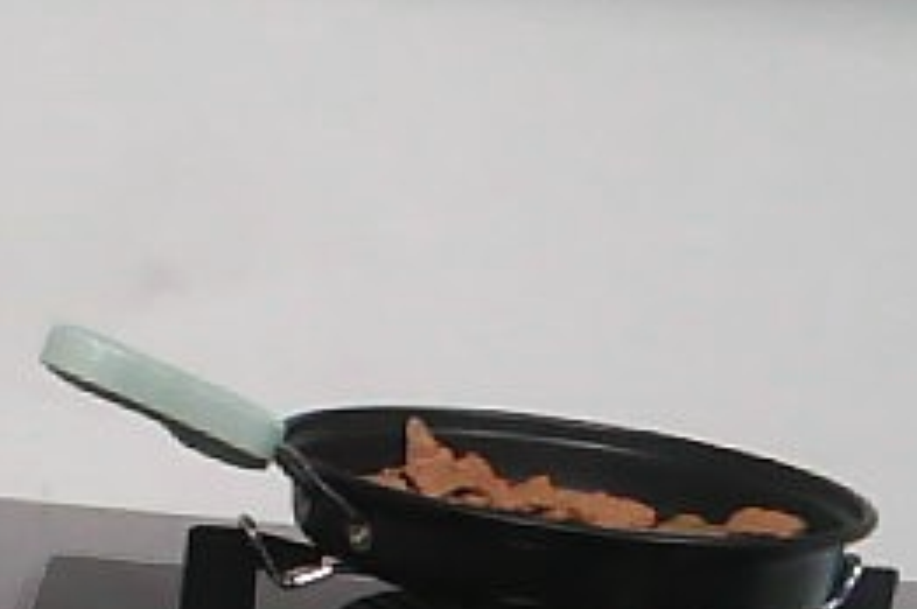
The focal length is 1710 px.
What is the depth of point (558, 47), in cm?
71.4
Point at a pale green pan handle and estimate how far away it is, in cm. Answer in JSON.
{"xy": [162, 393], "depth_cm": 40.1}
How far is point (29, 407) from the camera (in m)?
0.745
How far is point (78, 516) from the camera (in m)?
0.729
